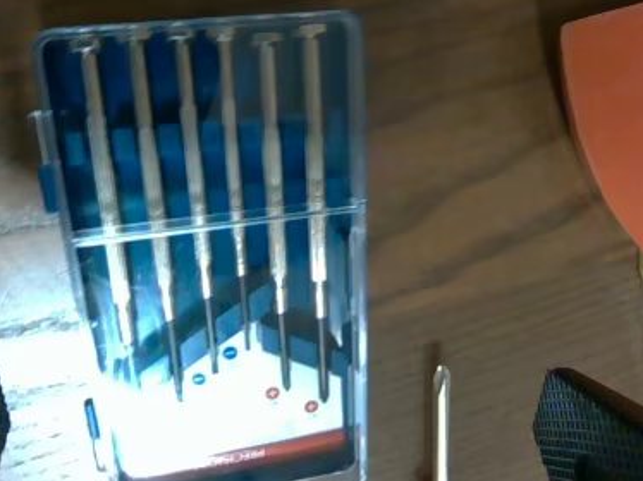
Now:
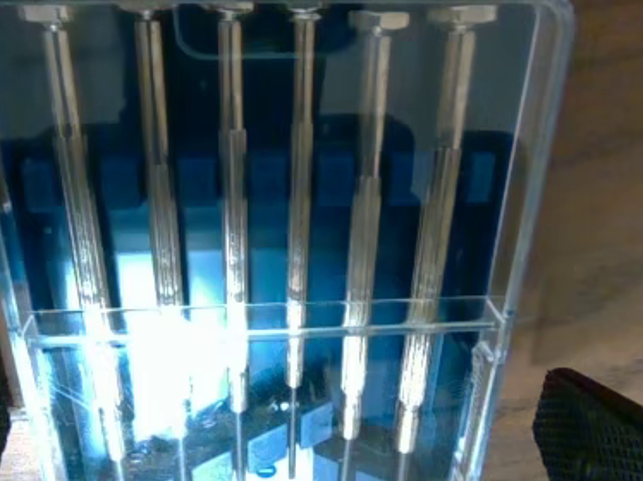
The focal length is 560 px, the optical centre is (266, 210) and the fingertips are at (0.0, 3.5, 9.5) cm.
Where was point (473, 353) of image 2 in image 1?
[350, 240]
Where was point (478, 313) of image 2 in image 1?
[348, 203]
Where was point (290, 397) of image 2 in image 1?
[240, 284]
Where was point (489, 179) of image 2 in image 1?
[340, 127]
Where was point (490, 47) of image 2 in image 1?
[326, 47]
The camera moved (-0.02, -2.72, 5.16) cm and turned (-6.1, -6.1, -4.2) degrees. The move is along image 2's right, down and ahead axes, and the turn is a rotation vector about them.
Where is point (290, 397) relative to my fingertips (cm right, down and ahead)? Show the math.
Match in image 1: (240, 284)
Lens distortion: small
Corrected for the turn = (240, 284) rotated by (6.1, 6.1, 4.2) degrees = (297, 224)
Parallax in y = 224 - 397 = -173 px
Pixels from centre = 224 - 210 = 14 px
Depth = (focal length * move down - pixels from centre * move ahead) / parallax = (560 * (-2.72) - 14 * 5.16) / (-173) = (-1523.2 - 72.24) / (-173) = -1595.44 / (-173) = 9.2 cm
Right of the camera = (x - centre x) * depth / focal length = (290 - 266) * 9.2 / 560 = 0.4 cm
Down from the camera = (y - centre y) * depth / focal length = (397 - 210) * 9.2 / 560 = 3.1 cm
Offset = (right, down, depth) - fingertips = (0.4, 3.1, 9.2) - (0.0, 3.5, 9.5) = (0.4, -0.4, -0.3) cm
Would the fingertips close on that exact spot? yes
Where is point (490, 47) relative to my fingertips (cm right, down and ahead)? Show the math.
Match in image 1: (326, 47)
Lens distortion: small
Corrected for the turn = (326, 47) rotated by (6.1, 6.1, 4.2) degrees = (406, -16)
Parallax in x = 406 - 490 = -84 px
Pixels from centre = 406 - 266 = 140 px
Depth = (focal length * move right - pixels from centre * move ahead) / parallax = (560 * (-0.02) - 140 * 5.16) / (-84) = (-11.2 - 722.4) / (-84) = -733.6 / (-84) = 8.7 cm
Right of the camera = (x - centre x) * depth / focal length = (490 - 266) * 8.7 / 560 = 3.5 cm
Down from the camera = (y - centre y) * depth / focal length = (47 - 210) * 8.7 / 560 = -2.5 cm
Offset = (right, down, depth) - fingertips = (3.5, -2.5, 8.7) - (0.0, 3.5, 9.5) = (3.5, -6.0, -0.8) cm
Would the fingertips close on that exact spot? no
